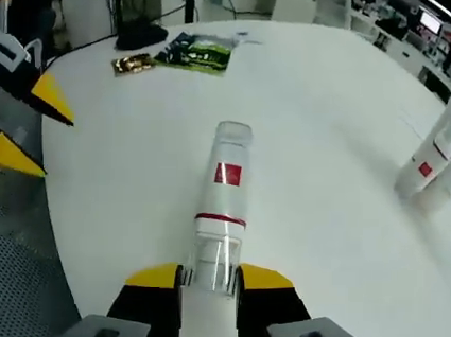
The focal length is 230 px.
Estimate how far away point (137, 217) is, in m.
0.166
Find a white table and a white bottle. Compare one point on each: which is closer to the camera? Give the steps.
White table: pixel (321, 108), depth: about 28.5 cm
White bottle: pixel (220, 192), depth: about 12.7 cm
Comparison: 12.7 < 28.5
Closer to the camera: white bottle
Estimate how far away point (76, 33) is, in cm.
122.3
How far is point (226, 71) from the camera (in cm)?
31.1
